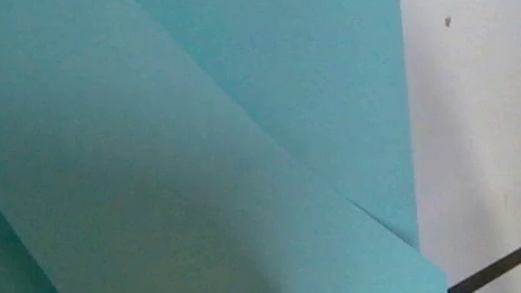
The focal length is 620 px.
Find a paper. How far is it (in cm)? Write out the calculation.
Position in the image: (174, 227)
Edge pixels: (38, 261), (206, 77)
Apparent size = √((206 - 38)² + (261 - 77)²) = 249 px
Real size ≈ 3.0 cm
Distance from the camera = focal length × real size / apparent size = 620 × 3.0 / 249 = 7.5 cm
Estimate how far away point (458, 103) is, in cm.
12.9
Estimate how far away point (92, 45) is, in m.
0.069
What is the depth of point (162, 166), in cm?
7.5
